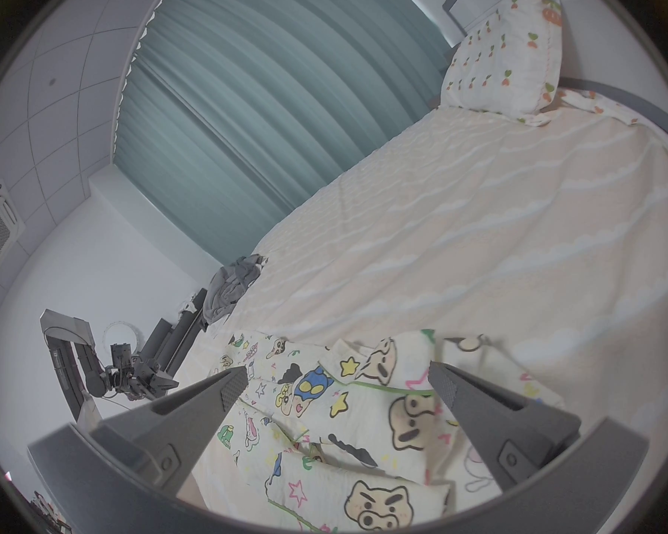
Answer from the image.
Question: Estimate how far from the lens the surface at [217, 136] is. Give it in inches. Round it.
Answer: 51in

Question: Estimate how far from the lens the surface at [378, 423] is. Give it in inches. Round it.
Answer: 4in

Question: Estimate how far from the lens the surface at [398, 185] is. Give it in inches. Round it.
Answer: 17in

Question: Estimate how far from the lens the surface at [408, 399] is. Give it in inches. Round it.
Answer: 4in

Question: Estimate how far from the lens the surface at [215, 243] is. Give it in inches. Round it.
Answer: 90in

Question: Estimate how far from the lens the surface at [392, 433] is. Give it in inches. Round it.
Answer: 4in

